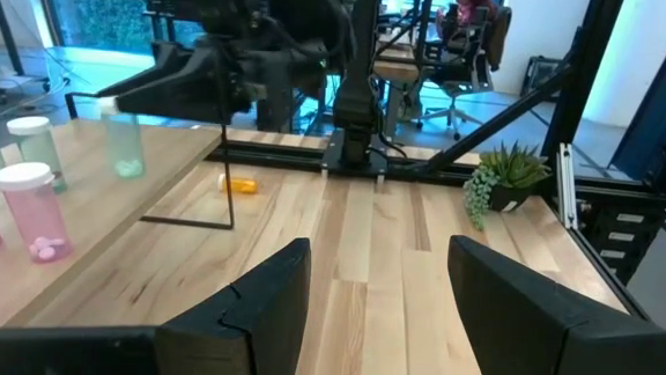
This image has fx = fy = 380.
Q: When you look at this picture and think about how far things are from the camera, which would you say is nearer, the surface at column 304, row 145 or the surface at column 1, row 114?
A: The surface at column 304, row 145
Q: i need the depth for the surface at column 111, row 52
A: About 4.109 m
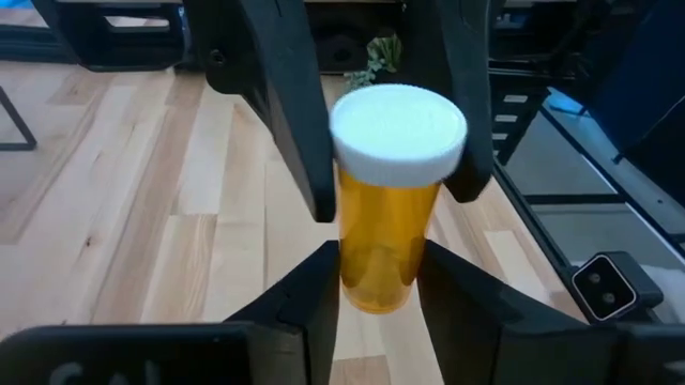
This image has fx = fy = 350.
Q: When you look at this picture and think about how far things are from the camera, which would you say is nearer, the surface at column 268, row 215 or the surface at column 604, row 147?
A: The surface at column 268, row 215
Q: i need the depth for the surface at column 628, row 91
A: About 2.142 m
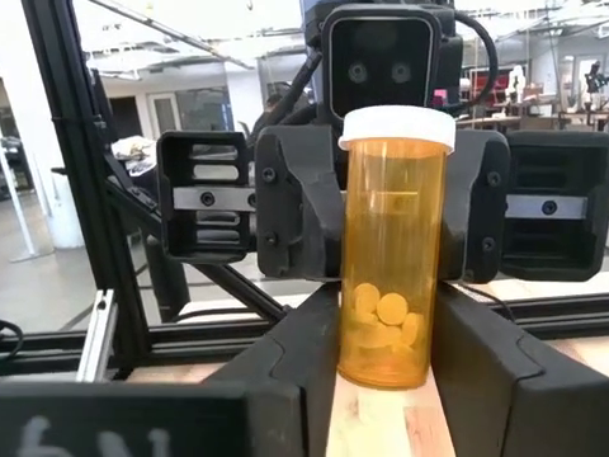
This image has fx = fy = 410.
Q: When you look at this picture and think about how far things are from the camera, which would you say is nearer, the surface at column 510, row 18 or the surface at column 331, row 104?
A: The surface at column 331, row 104
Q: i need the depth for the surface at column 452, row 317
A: About 0.085 m
